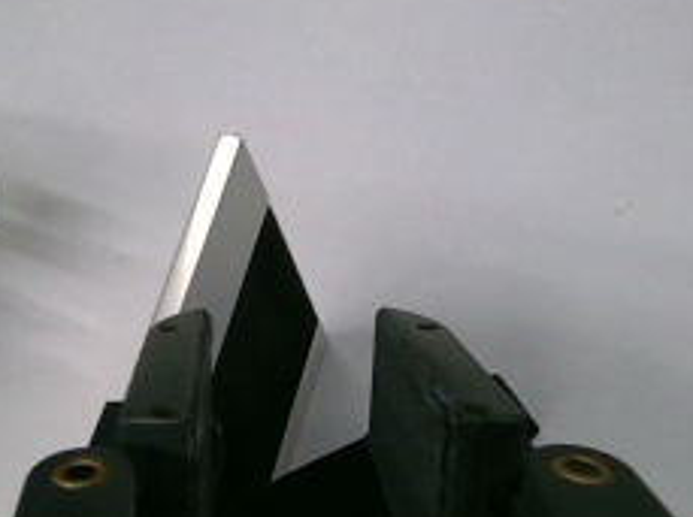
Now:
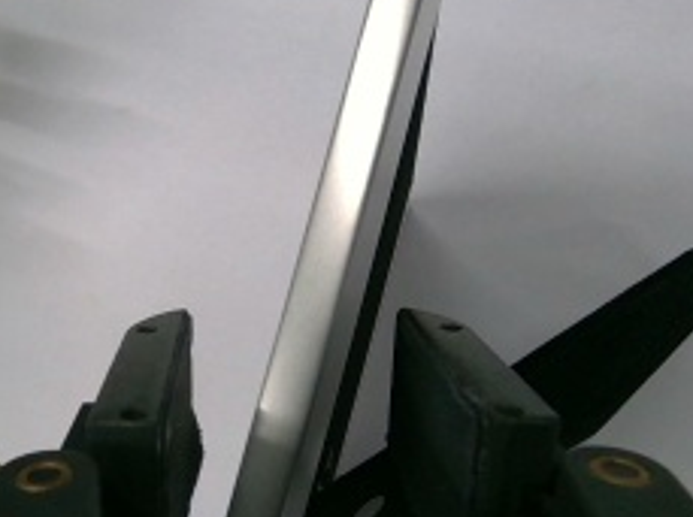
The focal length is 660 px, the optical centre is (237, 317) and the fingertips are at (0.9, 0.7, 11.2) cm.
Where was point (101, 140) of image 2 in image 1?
[103, 281]
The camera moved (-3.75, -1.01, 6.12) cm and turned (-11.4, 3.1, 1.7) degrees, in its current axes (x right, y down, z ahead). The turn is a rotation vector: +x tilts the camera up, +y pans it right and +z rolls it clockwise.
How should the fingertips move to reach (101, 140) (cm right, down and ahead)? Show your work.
In image 1: (103, 281)
Lens distortion: small
With the camera's turn undone = (103, 281) rotated by (11.4, -3.1, -1.7) degrees = (57, 149)
Shift in x = 57 - 101 = -44 px
Pixels from centre = 57 - 237 = -180 px
Depth = (focal length * move right - pixels from centre * move ahead) / shift = (660 * (-3.75) - (-180) * 6.12) / (-44) = (-2475 - (-1101.6)) / (-44) = -1373.4 / (-44) = 31.2 cm
Right of the camera = (x - centre x) * depth / focal length = (101 - 237) * 31.2 / 660 = -6.4 cm
Down from the camera = (y - centre y) * depth / focal length = (140 - 317) * 31.2 / 660 = -8.4 cm
Offset = (right, down, depth) - fingertips = (-6.4, -8.4, 31.2) - (0.9, 0.7, 11.2) = (-7.3, -9.1, 20.0) cm
Is that point where the fingertips would close? no
